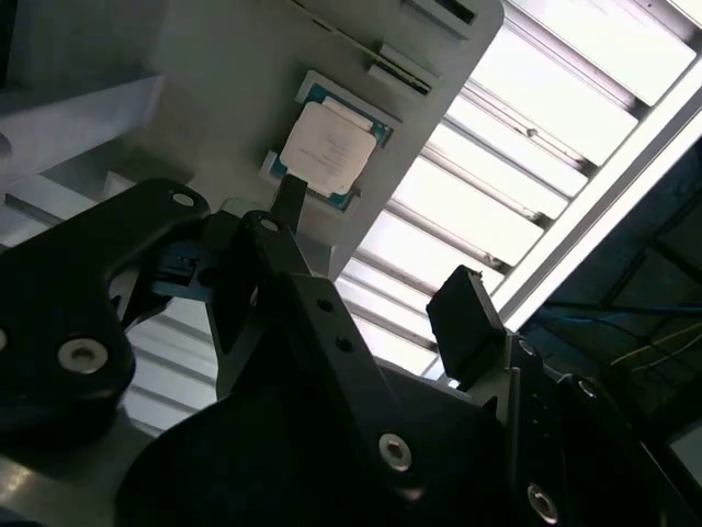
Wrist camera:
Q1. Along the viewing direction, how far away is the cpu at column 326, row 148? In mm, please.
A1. about 235 millimeters

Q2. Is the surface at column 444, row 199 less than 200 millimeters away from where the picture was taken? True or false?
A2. false

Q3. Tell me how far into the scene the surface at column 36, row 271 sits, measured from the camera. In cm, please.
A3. about 6.7 centimeters

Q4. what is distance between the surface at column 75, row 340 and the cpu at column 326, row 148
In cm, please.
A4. about 19.1 centimeters

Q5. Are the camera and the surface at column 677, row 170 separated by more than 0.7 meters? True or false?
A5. true

